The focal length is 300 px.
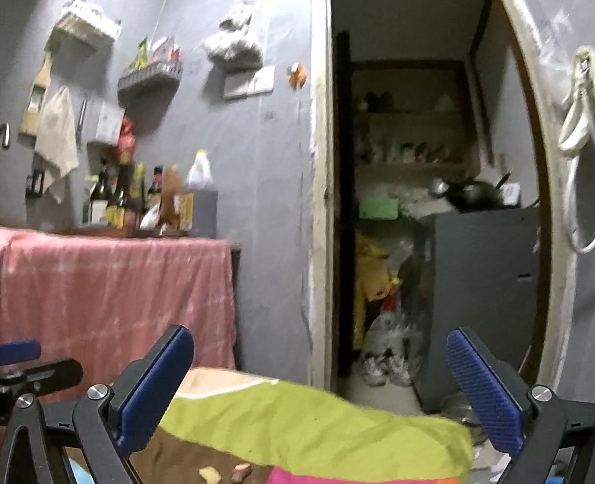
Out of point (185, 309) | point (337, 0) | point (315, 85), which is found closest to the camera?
point (185, 309)

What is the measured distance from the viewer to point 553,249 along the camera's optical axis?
63.6 cm

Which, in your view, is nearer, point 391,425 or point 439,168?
point 391,425

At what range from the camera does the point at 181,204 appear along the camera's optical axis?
77.5 centimetres

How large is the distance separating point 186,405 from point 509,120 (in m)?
1.758

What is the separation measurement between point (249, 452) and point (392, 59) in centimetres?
240.9

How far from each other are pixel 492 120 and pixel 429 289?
3.933 ft

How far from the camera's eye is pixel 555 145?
1.985ft

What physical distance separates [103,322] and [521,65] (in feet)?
4.307

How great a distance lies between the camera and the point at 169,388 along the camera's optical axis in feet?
0.288

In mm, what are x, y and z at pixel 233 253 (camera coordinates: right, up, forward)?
(-186, -35, 874)

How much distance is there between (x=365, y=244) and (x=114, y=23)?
163.4 cm

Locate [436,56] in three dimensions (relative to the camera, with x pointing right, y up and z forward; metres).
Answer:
(1.015, 1.388, 1.778)

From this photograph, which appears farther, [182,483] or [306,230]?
[306,230]

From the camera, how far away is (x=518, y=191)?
1165 mm

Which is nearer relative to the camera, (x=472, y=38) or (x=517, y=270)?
(x=517, y=270)

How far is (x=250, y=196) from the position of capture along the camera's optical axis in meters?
0.863

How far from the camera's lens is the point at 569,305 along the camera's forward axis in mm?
581

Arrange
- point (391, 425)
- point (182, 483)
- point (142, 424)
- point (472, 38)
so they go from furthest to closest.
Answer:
point (472, 38) > point (391, 425) > point (182, 483) > point (142, 424)

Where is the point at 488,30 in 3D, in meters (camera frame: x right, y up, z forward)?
(1.085, 1.233, 1.175)

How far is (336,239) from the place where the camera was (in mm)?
881

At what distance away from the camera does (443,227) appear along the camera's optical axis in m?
1.030

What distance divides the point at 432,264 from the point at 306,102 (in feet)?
2.438
